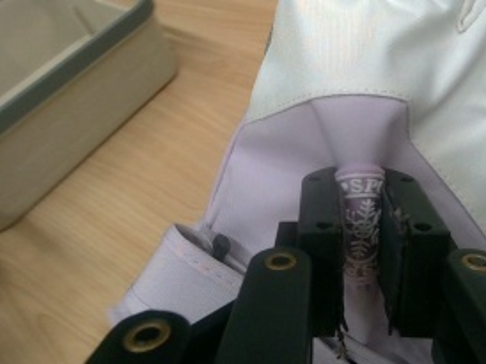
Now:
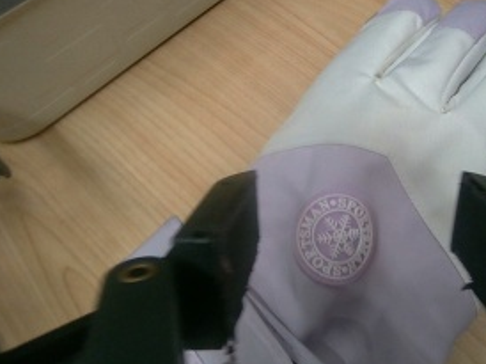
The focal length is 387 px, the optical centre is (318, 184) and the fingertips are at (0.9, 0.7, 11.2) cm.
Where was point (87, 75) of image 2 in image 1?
[46, 176]
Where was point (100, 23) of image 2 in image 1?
[52, 140]
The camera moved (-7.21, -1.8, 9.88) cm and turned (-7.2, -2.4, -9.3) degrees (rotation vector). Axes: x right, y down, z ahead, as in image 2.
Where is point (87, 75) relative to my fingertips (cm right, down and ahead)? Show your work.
Match in image 1: (46, 176)
Lens distortion: small, but there's too little parallax to triangulate reliably
Depth ≈ 24.5 cm
Right of the camera ≈ -14.8 cm
Down from the camera ≈ -6.9 cm
Offset = (right, down, depth) - fingertips = (-14.8, -6.9, 24.5) - (0.9, 0.7, 11.2) = (-15.7, -7.6, 13.3) cm
If I closed now, would that point be between the fingertips? no
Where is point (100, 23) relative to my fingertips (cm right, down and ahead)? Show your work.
Match in image 1: (52, 140)
Lens distortion: small
Corrected for the turn = (52, 140) rotated by (7.2, 2.4, 9.3) degrees = (82, 50)
Disparity in y = 50 - 23 = 27 px
Pixels from centre = 50 - 184 = -134 px
Depth = (focal length · move down - pixels from centre · move ahead) / disparity = (387 · (-1.8) - (-134) · 9.88) / 27 = (-696.6 - (-1323.92)) / 27 = 627.32 / 27 = 23.2 cm
Right of the camera ≈ -13.3 cm
Down from the camera ≈ -9.7 cm
Offset = (right, down, depth) - fingertips = (-13.3, -9.7, 23.2) - (0.9, 0.7, 11.2) = (-14.2, -10.4, 12.0) cm
If I closed now, would that point be between the fingertips? no
